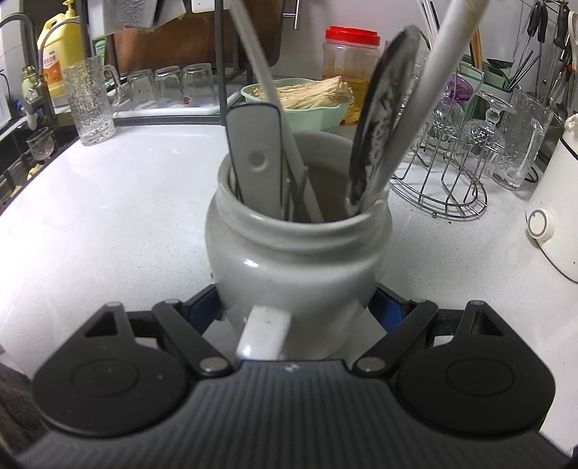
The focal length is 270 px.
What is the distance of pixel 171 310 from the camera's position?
0.077m

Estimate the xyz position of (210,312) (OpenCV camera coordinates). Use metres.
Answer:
(-0.036, 0.040, 0.108)

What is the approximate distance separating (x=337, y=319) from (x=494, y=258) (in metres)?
0.245

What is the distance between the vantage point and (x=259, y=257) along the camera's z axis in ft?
0.257

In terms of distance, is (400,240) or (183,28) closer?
(400,240)

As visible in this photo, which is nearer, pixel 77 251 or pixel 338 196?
pixel 338 196

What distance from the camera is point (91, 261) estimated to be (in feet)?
0.663

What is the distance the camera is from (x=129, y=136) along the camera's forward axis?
1.272 feet

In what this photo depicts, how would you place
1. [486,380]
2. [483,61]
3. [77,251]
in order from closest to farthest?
[486,380] < [77,251] < [483,61]

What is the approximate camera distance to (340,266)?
0.269 ft

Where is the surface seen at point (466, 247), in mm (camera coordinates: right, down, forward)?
(184, 28, 239)

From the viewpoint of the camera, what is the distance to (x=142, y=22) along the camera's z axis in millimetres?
296

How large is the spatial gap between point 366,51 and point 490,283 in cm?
37.0

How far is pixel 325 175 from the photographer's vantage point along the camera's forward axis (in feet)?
0.390

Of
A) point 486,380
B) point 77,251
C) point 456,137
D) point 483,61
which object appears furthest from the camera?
point 483,61

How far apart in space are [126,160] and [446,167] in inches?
17.77

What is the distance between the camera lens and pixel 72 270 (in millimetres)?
191

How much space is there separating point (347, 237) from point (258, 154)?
0.039 meters

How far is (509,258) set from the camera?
0.748ft

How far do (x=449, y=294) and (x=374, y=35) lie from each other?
38.9 cm

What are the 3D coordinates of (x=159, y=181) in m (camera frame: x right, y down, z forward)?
(-0.162, -0.048, 0.294)

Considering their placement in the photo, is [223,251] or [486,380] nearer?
[486,380]

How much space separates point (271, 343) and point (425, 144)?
0.355 metres
